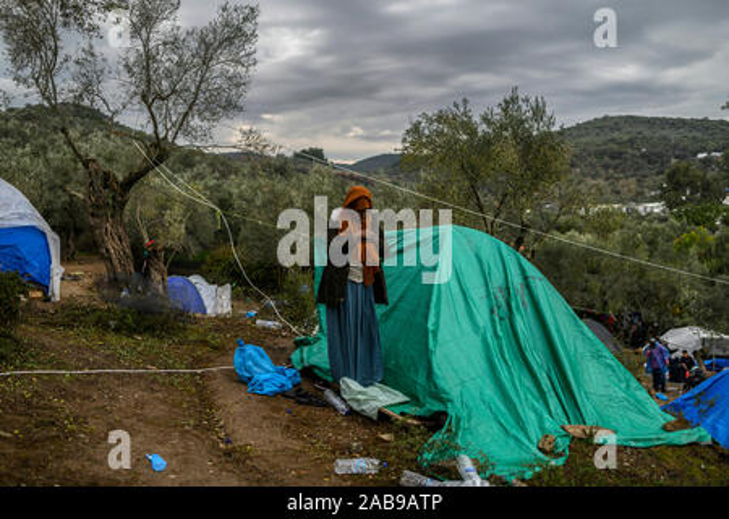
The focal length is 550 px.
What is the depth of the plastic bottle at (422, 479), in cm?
455.1
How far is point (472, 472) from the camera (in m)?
4.555
